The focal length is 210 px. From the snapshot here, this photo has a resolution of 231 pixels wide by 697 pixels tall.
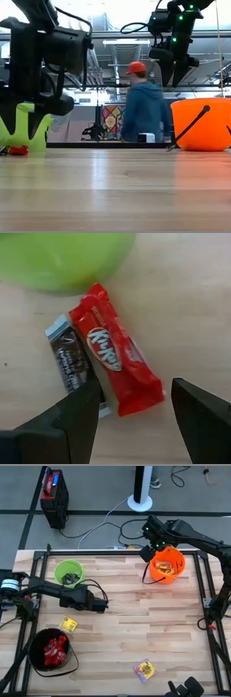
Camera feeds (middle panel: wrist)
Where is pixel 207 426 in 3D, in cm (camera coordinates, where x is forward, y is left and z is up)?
(7.0, -3.2, -2.7)

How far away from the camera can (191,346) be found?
0.145m

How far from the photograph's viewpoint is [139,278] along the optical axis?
0.157 meters

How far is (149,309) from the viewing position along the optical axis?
0.505 feet

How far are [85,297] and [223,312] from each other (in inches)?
3.83

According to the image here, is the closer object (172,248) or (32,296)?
(172,248)

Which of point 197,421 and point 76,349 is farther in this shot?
point 76,349

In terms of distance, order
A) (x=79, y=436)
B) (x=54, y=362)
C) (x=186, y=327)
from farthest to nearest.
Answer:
(x=54, y=362) → (x=186, y=327) → (x=79, y=436)

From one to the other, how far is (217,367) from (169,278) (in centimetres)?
7.2

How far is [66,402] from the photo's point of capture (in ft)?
0.251

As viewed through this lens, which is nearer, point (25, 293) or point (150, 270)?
point (150, 270)

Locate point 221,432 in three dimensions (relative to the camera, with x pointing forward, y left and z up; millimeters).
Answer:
(63, -33, -26)

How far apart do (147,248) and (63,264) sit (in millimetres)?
75

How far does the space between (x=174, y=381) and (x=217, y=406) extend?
0.032 metres

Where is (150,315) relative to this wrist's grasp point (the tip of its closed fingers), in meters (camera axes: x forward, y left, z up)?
(0.044, -0.015, 0.045)

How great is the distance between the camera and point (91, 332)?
14.6 centimetres

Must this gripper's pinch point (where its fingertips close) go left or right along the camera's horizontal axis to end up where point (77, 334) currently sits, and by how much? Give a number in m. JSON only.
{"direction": "left", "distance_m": 0.040}

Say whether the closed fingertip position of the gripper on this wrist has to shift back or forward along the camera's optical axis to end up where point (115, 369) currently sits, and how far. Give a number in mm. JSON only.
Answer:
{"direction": "forward", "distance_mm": 29}

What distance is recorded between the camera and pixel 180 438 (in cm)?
14.3

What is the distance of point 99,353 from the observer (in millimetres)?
142

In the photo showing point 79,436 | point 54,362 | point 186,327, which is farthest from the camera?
point 54,362

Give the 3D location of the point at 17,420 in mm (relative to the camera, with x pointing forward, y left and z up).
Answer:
(175, 83, -61)

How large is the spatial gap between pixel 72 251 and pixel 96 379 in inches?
3.37

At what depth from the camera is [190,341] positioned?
146mm

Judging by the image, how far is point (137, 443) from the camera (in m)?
0.150

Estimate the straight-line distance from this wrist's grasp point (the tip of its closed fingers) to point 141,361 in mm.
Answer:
30

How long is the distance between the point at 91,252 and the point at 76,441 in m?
0.100
